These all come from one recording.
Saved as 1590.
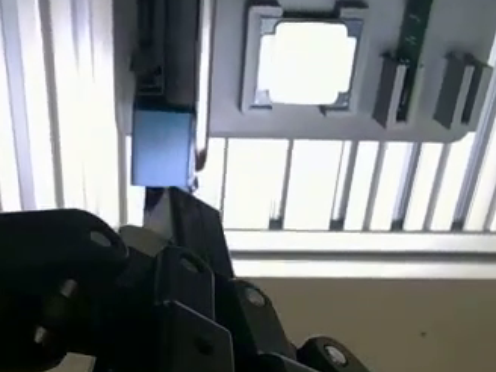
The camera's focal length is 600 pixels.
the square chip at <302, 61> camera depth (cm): 33
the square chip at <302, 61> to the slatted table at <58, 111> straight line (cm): 14
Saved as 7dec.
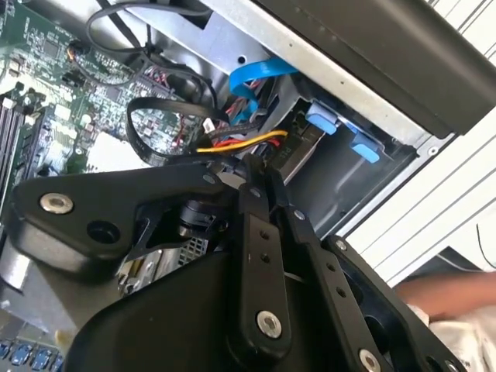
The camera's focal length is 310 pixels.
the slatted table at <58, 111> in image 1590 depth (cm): 34
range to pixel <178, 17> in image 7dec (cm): 18
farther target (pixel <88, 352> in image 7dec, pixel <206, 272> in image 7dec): pixel <206, 272> in image 7dec
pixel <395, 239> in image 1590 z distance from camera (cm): 41
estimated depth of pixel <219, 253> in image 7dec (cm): 9
